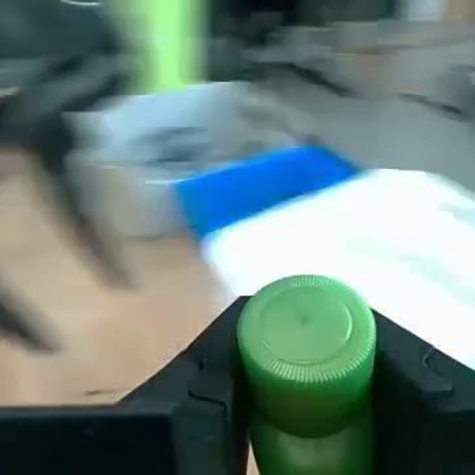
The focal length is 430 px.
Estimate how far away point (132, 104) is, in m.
0.444
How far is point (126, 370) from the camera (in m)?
0.287
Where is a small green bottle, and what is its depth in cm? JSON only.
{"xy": [308, 330], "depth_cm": 7.1}
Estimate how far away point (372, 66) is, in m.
3.523
